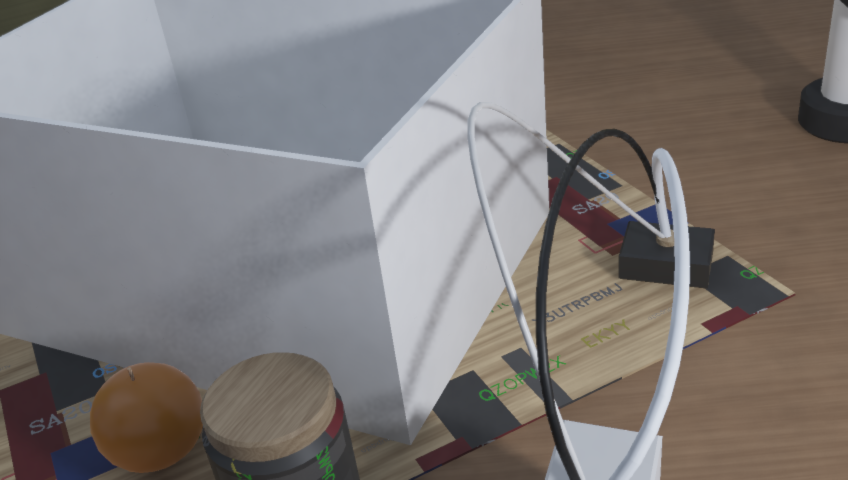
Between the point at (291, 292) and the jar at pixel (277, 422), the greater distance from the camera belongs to the point at (291, 292).
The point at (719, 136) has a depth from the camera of 93.4 cm.
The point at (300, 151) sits 92.9 cm from the camera.
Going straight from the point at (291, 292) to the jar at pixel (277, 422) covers 11.0 cm.
